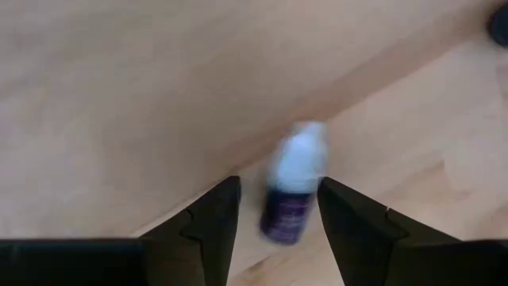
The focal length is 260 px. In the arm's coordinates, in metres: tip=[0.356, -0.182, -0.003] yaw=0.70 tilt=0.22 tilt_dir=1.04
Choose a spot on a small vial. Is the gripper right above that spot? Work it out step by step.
Small vial: pixel (295, 170)
Spot straight below the gripper: (279, 190)
Gap right in the image ≈ 0.006 m
Gap up in the image ≈ 0.009 m
Image right, in the arm's axes = (cos(yaw), sin(yaw)) = (cos(0.70), sin(0.70)) = (0.765, 0.644)
Image up, in the arm's axes = (-sin(yaw), cos(yaw)) = (-0.644, 0.765)
Move = gap right * image right + gap up * image up = 0.006 * (0.765, 0.644) + 0.009 * (-0.644, 0.765) = (-0.001, 0.011) m
Target = tip + move = (0.356, -0.182) + (-0.001, 0.011) = (0.355, -0.171) m
Distance to move = sqrt((-0.001)^2 + 0.011^2) = 0.011 m
Lined up (within 0.02 m)? 0.011 < 0.02, so yes
